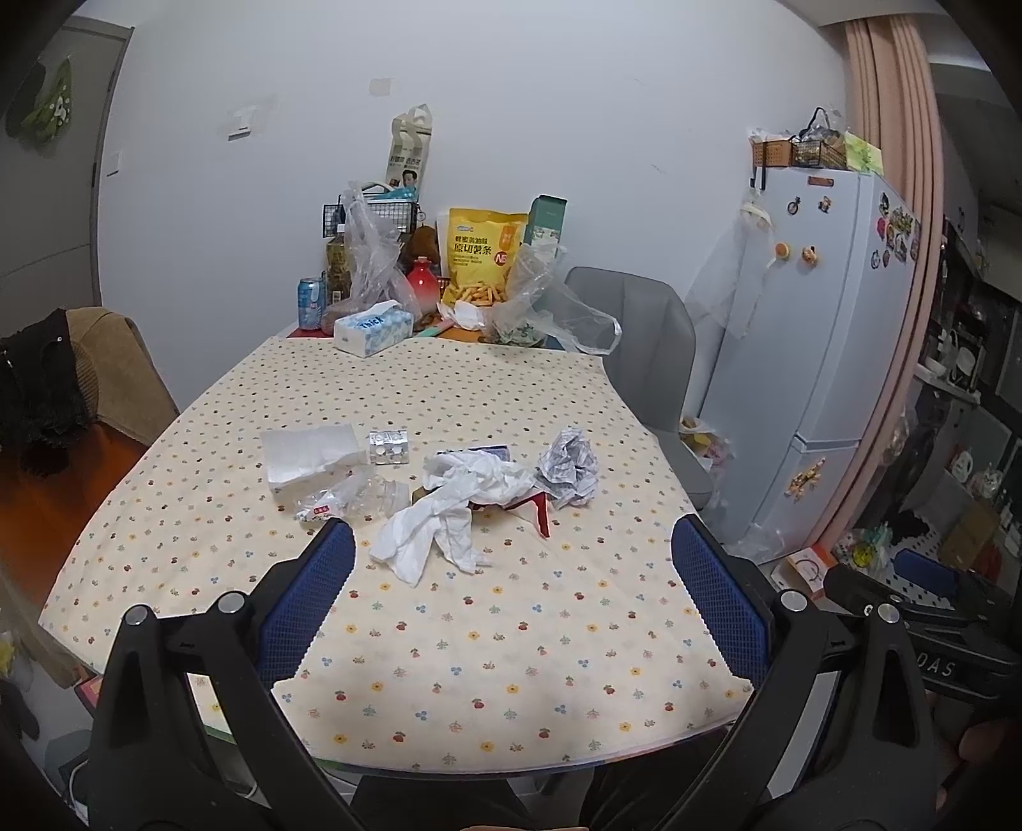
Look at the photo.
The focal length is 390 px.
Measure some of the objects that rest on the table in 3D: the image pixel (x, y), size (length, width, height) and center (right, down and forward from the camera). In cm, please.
1. crumpled white tissue: [443, 516], [11.7, 8.9, 6.9], [-4.7, 8.1, 31.2] cm

